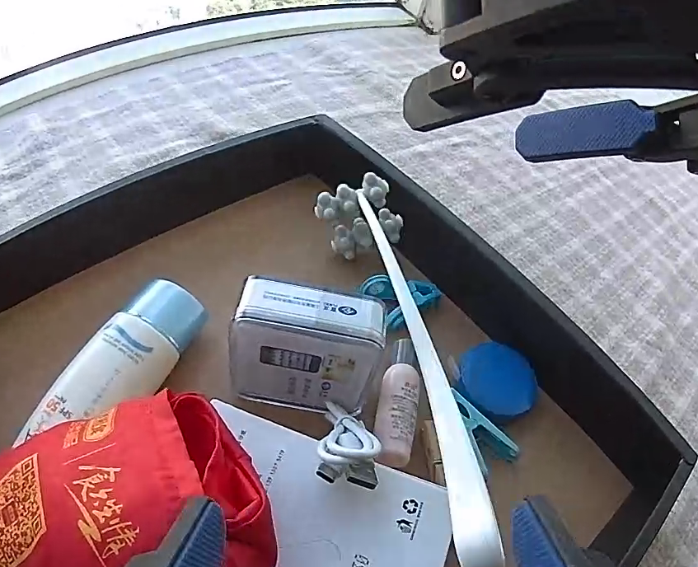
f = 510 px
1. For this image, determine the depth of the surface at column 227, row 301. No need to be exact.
30 centimeters
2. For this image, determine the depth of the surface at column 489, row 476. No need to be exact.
25 centimeters
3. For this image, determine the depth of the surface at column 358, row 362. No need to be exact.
22 centimeters
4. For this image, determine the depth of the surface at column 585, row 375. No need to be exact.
26 centimeters
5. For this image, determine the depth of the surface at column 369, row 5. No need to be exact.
67 centimeters
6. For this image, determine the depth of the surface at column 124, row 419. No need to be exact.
17 centimeters
